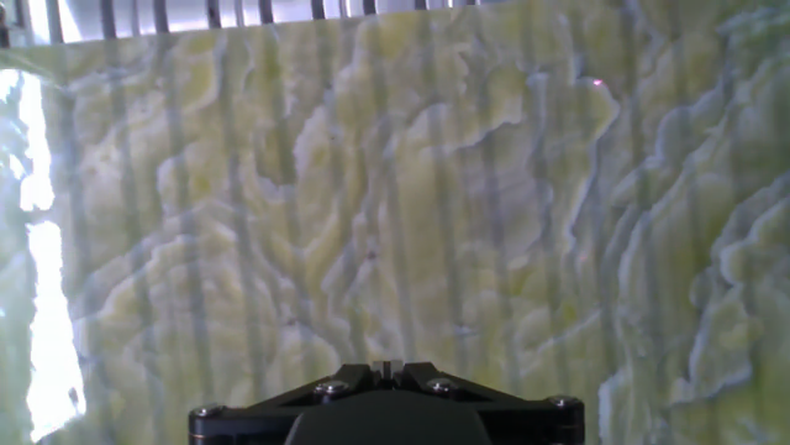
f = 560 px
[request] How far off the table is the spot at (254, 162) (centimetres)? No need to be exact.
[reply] 0 cm
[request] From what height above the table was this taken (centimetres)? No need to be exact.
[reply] 44 cm
